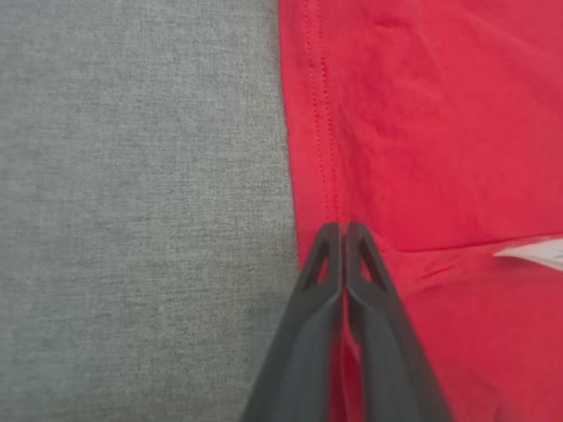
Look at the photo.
<question>Range to the garment at column 472, row 70? Tell me briefly.</question>
<answer>Approximately 15.7 cm.</answer>
<question>Range to the spot at column 67, row 298? Tell me briefly.</question>
<answer>Approximately 13.1 cm.</answer>
<question>Range to the spot at column 91, row 305? Tell me briefly.</question>
<answer>Approximately 13.1 cm.</answer>
